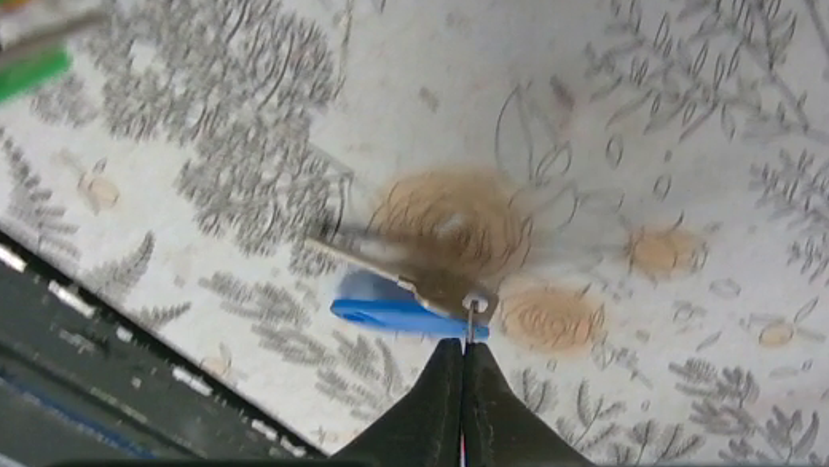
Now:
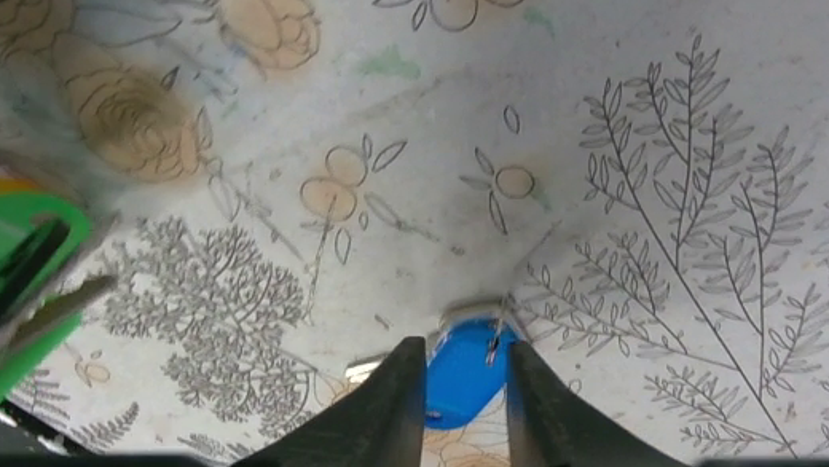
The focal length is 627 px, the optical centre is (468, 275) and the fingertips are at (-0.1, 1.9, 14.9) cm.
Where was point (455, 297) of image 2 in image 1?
[519, 55]
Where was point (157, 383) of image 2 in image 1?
[170, 205]
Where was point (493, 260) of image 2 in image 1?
out of view
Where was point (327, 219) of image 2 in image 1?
out of view
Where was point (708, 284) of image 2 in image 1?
out of view
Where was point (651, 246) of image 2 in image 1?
out of view
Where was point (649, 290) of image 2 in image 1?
[768, 31]
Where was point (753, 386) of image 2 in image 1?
out of view
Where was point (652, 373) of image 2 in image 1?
[761, 163]
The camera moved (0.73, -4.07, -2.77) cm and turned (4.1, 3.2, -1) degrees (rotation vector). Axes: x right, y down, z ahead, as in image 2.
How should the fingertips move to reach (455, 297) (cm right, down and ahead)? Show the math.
Match in image 1: (519, 55)
Lens distortion: small
Without the rotation = (519, 55) rotated by (-4.1, -3.2, 1) degrees = (486, 105)
Parallax in y = 105 - 297 = -192 px
Pixels from centre = 105 - 275 = -170 px
Depth = (focal length × move down - pixels from centre × move ahead) / parallax = (627 × (-4.07) - (-170) × (-2.77)) / (-192) = (-2551.89 - 470.9) / (-192) = -3022.79 / (-192) = 15.7 cm
Right of the camera = (x - centre x) × depth / focal length = (455 - 468) × 15.7 / 627 = -0.3 cm
Down from the camera = (y - centre y) × depth / focal length = (297 - 275) × 15.7 / 627 = 0.6 cm
From the fingertips = (right, down, depth) - fingertips = (-0.3, 0.6, 15.7) - (-0.1, 1.9, 14.9) = (-0.2, -1.3, 0.8) cm
Between the fingers? maybe
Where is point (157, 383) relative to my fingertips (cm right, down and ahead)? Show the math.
Match in image 1: (170, 205)
Lens distortion: small
Without the rotation = (170, 205) rotated by (-4.1, -3.2, 1) degrees = (129, 243)
Parallax in y = 243 - 383 = -140 px
Pixels from centre = 243 - 275 = -32 px
Depth = (focal length × move down - pixels from centre × move ahead) / parallax = (627 × (-4.07) - (-32) × (-2.77)) / (-140) = (-2551.89 - 88.64) / (-140) = -2640.53 / (-140) = 18.9 cm
Right of the camera = (x - centre x) × depth / focal length = (157 - 468) × 18.9 / 627 = -9.4 cm
Down from the camera = (y - centre y) × depth / focal length = (383 - 275) × 18.9 / 627 = 3.3 cm
From the fingertips = (right, down, depth) - fingertips = (-9.4, 3.3, 18.9) - (-0.1, 1.9, 14.9) = (-9.3, 1.4, 4.0) cm
Between the fingers? no
